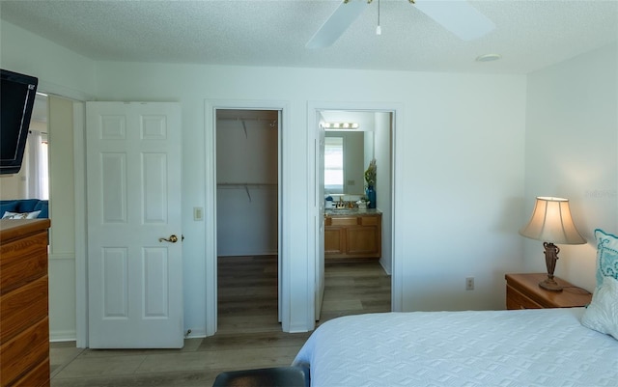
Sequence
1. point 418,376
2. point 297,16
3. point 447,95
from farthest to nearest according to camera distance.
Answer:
point 447,95 > point 297,16 > point 418,376

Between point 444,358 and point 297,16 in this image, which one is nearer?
point 444,358

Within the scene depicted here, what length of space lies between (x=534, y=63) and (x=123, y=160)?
341 cm

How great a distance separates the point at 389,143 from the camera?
13.5 ft

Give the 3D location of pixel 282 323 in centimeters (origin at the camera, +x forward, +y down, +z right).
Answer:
(283, 119, -24)

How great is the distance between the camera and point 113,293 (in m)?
2.53

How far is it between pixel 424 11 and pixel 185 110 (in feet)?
6.71

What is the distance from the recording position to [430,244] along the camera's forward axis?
114 inches

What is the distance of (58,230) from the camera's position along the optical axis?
2.59 m

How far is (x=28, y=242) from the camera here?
135 cm

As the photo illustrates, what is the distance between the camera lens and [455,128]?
112 inches

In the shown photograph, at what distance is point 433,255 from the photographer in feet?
9.52

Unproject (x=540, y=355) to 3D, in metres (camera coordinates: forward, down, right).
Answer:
(1.29, 0.68, 0.96)

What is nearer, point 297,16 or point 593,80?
point 297,16

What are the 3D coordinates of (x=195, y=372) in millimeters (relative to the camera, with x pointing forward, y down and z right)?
(2229, 1281, -814)

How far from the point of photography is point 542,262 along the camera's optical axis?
8.95ft

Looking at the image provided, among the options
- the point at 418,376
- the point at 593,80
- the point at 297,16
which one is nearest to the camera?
the point at 418,376

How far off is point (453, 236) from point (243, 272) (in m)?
2.81

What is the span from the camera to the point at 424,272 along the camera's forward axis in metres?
2.90

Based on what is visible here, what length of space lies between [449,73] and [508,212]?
141 centimetres

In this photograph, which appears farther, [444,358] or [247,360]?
[247,360]

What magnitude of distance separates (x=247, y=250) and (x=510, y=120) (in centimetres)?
412

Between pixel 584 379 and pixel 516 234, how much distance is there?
2046 millimetres
